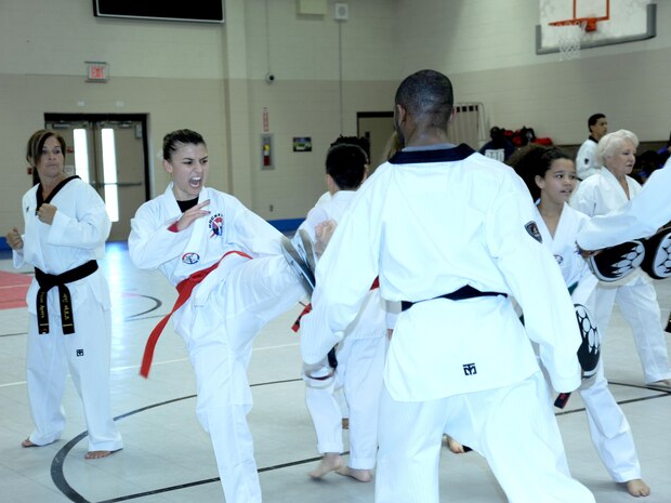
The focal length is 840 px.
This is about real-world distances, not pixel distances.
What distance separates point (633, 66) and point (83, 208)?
11468mm

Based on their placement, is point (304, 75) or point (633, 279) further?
point (304, 75)

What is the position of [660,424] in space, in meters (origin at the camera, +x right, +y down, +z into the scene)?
(1.76, 0.94, 4.60)

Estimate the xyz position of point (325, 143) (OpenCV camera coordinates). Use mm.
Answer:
(-217, -2282, 17765)

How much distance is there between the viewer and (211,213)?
3656 mm

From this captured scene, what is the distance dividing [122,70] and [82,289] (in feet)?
39.6

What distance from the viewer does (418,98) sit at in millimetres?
2449

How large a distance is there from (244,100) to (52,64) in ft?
12.1

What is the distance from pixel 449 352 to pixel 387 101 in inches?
651

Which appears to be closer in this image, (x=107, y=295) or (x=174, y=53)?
(x=107, y=295)

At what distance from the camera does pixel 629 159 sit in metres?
5.35

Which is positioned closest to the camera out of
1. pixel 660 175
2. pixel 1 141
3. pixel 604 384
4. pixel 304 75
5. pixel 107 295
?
pixel 660 175

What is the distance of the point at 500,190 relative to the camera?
2.32m

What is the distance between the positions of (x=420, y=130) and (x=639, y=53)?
488 inches

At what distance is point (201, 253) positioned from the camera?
357 cm

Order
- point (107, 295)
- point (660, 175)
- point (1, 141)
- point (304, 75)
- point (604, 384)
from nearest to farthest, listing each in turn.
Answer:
point (660, 175) < point (604, 384) < point (107, 295) < point (1, 141) < point (304, 75)

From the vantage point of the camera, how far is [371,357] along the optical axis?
13.2ft

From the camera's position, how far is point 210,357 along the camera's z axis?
3.36 m

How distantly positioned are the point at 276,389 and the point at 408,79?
3.42m

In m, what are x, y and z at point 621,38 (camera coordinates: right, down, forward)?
(4.63, -3.45, 13.72)

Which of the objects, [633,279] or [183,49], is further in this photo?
[183,49]

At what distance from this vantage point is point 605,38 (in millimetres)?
13935

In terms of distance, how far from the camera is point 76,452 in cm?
445
